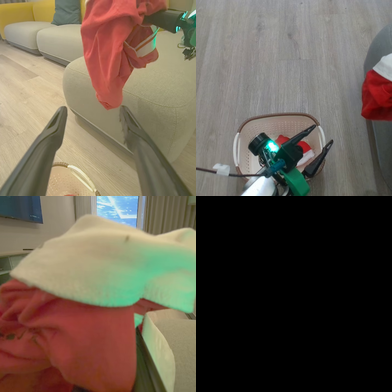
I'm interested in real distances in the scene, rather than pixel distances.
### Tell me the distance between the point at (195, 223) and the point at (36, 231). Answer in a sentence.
A string stretched from the point at (195, 223) to the point at (36, 231) would measure 3.4 meters.

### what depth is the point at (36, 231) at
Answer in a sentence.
The picture puts the point at (36, 231) at a depth of 2.2 meters.

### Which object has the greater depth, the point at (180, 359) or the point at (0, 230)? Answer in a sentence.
Measured from the camera, the farther of the point at (180, 359) and the point at (0, 230) is the point at (0, 230).

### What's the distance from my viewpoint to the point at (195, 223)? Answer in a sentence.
The scene depth at the point at (195, 223) is 2.9 meters.

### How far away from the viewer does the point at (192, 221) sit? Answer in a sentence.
The camera is separated from the point at (192, 221) by 2.9 meters.

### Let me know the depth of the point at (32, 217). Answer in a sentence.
The distance from the camera to the point at (32, 217) is 2.0 meters.

